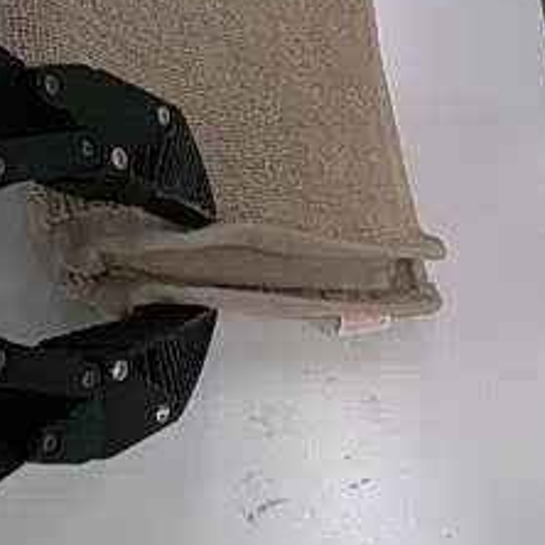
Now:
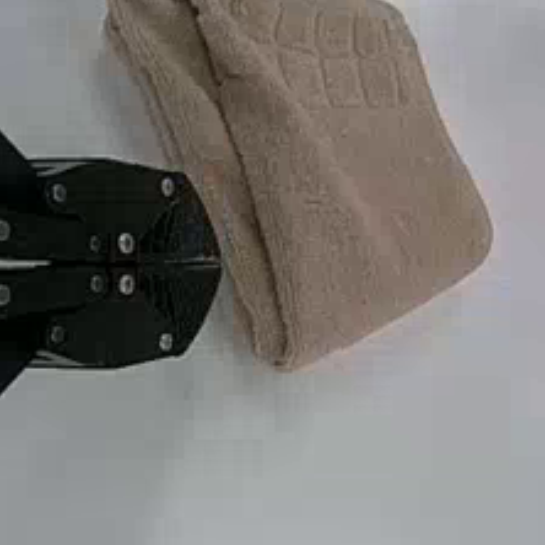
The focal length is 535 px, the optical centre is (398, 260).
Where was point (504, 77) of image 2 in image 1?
out of view
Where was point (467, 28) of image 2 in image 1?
out of view
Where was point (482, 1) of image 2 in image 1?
out of view
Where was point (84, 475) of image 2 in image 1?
out of view
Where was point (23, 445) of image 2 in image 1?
out of view
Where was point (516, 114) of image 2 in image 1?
out of view
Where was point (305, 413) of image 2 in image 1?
out of view
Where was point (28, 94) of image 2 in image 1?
out of view
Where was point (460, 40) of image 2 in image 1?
out of view
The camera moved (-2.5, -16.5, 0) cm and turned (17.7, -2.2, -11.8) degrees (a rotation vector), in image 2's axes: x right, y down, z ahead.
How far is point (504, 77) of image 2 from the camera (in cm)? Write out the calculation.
Same point in image 1: out of view, so can't triangulate
Estimated depth ≈ 55.3 cm
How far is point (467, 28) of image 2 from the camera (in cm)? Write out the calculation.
Same point in image 1: out of view, so can't triangulate
Estimated depth ≈ 52.6 cm
